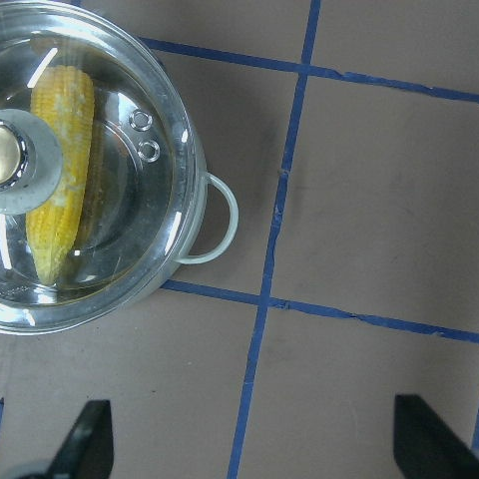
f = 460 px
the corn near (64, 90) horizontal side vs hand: left
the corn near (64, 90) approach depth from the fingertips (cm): 23.3
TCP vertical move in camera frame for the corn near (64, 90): up
